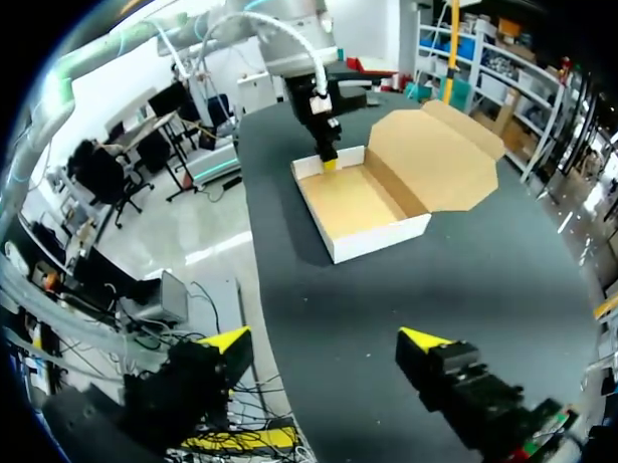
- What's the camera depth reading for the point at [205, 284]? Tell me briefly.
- The point at [205, 284] sits about 102.8 cm away.
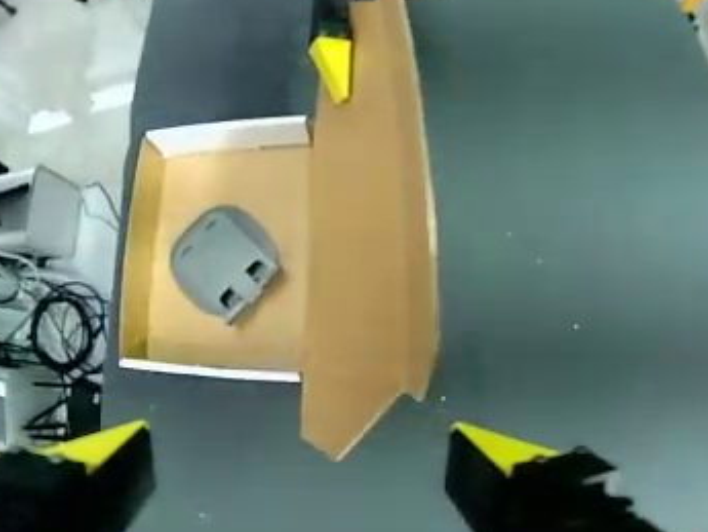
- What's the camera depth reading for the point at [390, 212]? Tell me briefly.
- The point at [390, 212] sits about 17.6 cm away.
